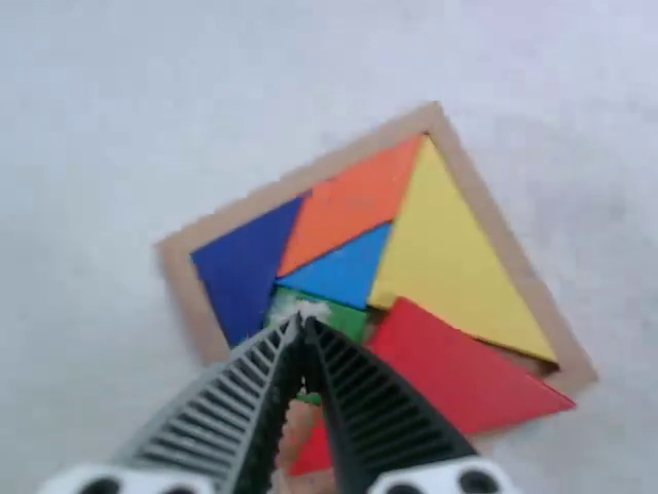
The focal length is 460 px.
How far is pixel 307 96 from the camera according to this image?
7.86 inches

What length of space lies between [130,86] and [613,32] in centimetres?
20.7

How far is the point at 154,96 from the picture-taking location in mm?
206

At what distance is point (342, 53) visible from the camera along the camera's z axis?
0.662 ft

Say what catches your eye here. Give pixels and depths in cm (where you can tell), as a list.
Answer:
- dark blue triangle (242, 279)
- tray (309, 173): 18.7 cm

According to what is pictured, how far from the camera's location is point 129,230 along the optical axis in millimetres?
195

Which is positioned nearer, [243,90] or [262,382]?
[262,382]

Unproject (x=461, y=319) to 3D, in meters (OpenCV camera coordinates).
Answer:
(0.047, 0.025, 0.169)

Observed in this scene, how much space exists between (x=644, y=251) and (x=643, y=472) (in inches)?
3.08

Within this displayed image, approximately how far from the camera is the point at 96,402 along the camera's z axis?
0.601ft

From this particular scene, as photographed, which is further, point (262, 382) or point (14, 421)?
point (14, 421)

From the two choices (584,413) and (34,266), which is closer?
(584,413)

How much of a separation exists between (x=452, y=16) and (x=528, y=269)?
0.112m

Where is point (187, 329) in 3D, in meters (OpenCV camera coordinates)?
(-0.057, 0.031, 0.184)

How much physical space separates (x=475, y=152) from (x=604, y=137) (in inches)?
1.94

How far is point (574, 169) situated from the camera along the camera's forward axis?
18.2cm

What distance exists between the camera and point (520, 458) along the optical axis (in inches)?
6.47

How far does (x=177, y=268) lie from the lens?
185mm
